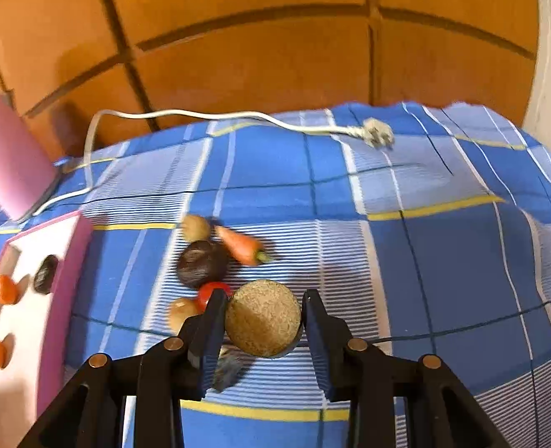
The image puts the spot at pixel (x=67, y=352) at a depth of 149 mm.
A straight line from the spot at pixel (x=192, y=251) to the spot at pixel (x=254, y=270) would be 50 mm long.
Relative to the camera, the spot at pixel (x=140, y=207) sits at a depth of 262 mm.
